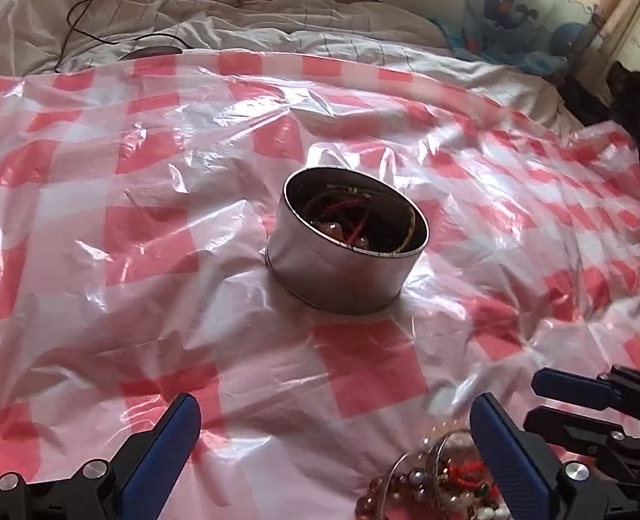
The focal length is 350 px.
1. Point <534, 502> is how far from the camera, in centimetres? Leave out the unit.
5.6
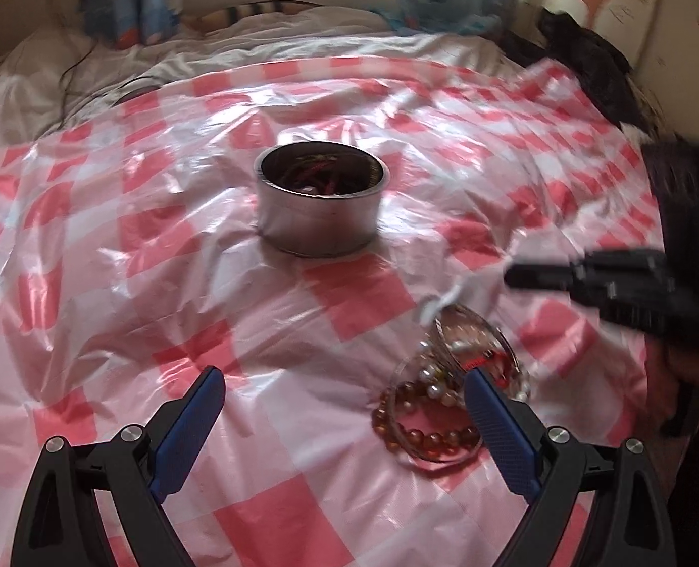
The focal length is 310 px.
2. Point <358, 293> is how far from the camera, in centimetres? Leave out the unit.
19.3
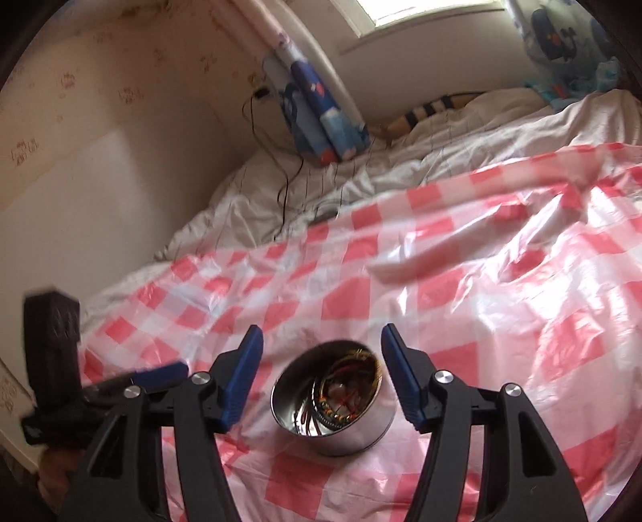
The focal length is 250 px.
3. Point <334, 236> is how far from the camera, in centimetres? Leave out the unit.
46.1
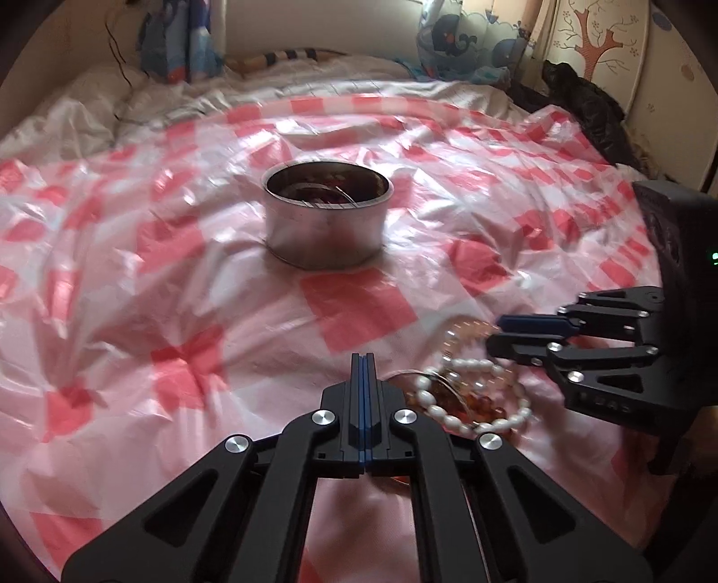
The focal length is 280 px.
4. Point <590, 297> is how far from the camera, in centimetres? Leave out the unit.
14.3
